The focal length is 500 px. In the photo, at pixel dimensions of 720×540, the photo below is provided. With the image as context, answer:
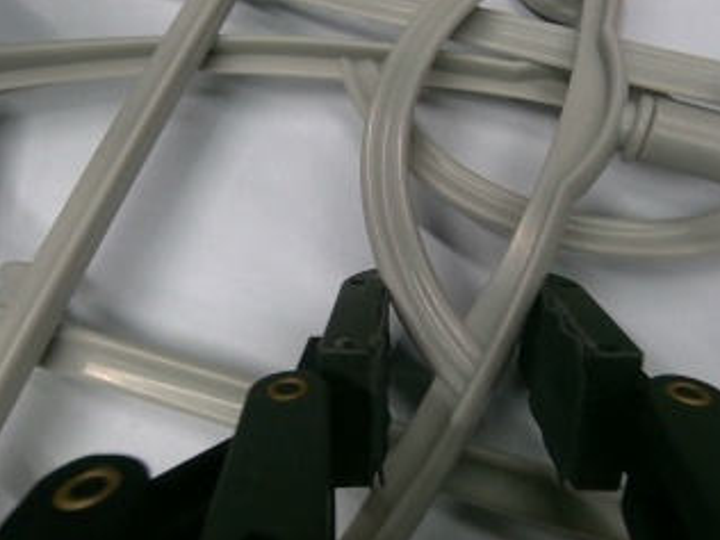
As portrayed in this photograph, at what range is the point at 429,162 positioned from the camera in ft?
0.38

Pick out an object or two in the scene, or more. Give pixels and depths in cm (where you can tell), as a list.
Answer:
- curved hanger hook (388, 190)
- crossing bar (518, 281): 8.2 cm

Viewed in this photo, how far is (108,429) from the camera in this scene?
0.11 metres

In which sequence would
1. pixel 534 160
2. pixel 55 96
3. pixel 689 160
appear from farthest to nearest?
pixel 55 96 > pixel 534 160 > pixel 689 160

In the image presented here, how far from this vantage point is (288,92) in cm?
13.8

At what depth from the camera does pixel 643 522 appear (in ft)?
0.20

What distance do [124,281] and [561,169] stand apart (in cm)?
10.3

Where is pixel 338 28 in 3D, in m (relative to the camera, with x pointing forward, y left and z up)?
(0.144, 0.006, 0.070)

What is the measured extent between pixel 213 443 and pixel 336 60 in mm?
98

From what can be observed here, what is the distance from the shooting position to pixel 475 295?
113mm

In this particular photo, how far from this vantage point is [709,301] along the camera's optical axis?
0.11m

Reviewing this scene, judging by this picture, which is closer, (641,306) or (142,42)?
(641,306)

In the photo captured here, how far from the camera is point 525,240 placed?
8.3cm

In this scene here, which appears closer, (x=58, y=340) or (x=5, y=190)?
(x=58, y=340)

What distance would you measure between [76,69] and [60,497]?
0.12m

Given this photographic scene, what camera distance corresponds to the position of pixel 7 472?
0.11 meters

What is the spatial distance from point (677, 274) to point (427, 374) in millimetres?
64

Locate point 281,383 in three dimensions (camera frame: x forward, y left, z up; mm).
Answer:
(68, 10, -15)
